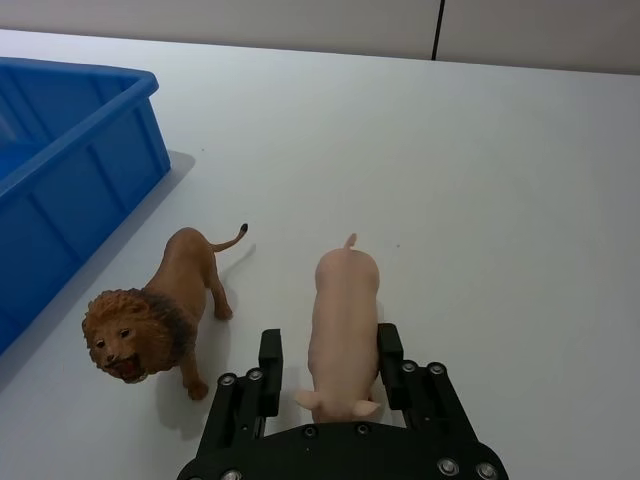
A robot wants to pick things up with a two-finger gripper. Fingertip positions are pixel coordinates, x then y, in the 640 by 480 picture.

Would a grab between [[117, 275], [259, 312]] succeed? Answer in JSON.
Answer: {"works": true}

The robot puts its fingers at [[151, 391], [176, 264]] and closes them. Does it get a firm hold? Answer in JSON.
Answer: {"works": false, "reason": "slips"}

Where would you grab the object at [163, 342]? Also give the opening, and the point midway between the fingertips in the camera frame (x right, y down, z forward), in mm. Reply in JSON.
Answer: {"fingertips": [[111, 405], [211, 232]], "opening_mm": 90, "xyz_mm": [-65, 28, 172]}

